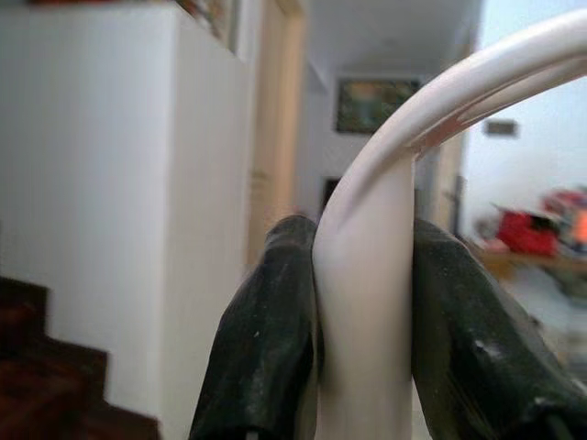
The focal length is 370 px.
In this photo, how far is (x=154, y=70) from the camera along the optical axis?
3.013ft

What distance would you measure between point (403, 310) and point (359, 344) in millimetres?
11

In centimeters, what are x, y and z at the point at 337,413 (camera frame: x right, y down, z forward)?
(0.9, 4.2, 7.7)

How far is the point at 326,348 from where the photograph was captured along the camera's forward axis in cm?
7.4

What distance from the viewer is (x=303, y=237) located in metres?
0.076

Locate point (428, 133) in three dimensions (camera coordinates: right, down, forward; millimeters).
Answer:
(23, -14, 64)

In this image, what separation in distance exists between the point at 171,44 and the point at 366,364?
3.463 ft

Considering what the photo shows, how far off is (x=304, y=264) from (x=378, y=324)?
0.061ft

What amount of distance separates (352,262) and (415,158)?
0.022 meters

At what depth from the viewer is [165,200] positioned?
0.991m

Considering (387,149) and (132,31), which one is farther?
(132,31)

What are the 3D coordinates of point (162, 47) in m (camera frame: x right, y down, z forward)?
(-0.338, -0.423, 0.945)

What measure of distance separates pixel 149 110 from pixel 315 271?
0.951 m

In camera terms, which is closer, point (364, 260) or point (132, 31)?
point (364, 260)

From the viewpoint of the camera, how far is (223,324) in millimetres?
61

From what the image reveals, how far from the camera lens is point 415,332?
0.070 m

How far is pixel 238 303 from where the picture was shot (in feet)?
0.203

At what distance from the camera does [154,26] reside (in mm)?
909

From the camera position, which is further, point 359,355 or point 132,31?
point 132,31

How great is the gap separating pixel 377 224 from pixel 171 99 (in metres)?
1.032

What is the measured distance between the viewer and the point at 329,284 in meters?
0.071
